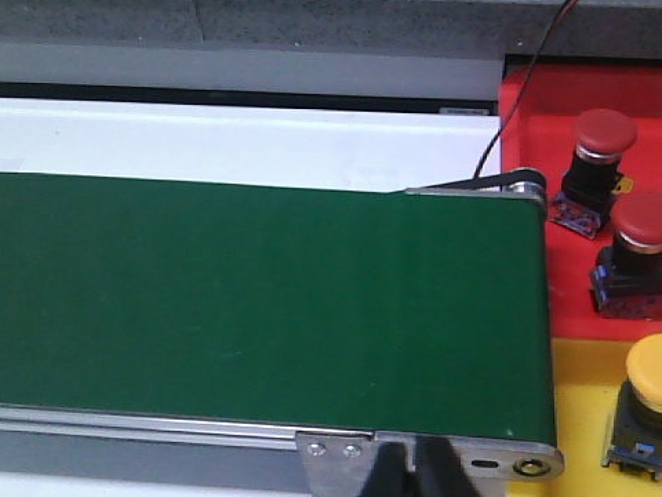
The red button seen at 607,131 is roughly 1.4 inches across.
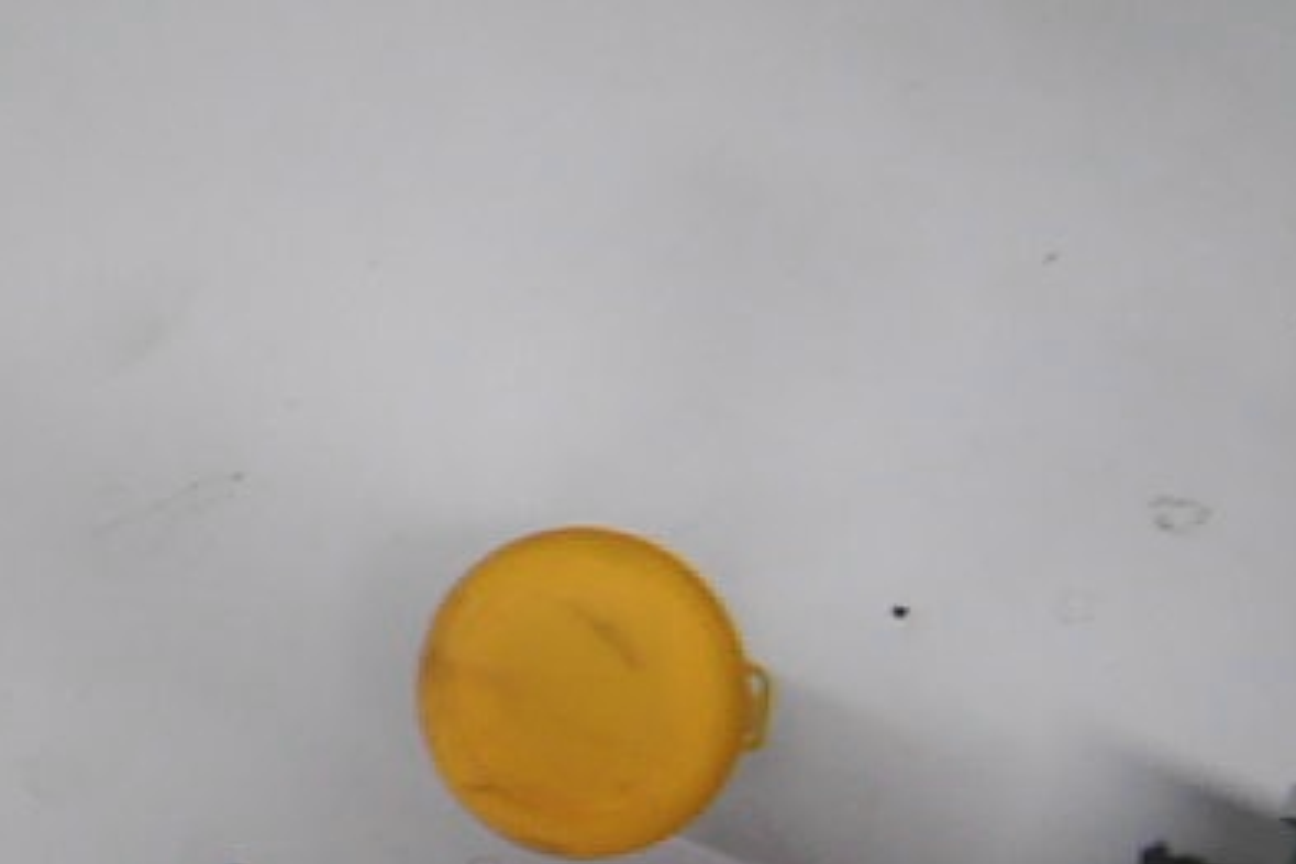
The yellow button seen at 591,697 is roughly 1.5 inches across.
